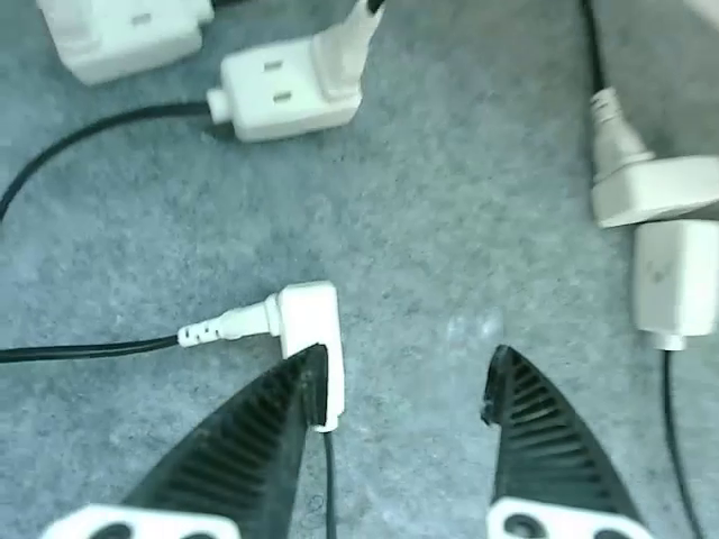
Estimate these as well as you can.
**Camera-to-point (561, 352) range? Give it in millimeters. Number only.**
230

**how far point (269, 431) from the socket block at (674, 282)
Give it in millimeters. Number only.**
200

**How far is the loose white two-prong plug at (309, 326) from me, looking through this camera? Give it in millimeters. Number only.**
190

